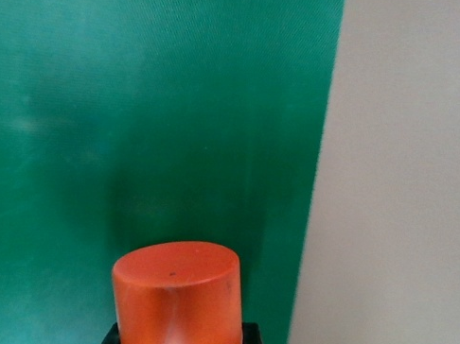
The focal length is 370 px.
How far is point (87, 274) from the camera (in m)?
0.17
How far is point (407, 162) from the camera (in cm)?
26.6
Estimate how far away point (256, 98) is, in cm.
15.9
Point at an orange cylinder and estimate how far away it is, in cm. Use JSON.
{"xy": [175, 288], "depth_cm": 11.8}
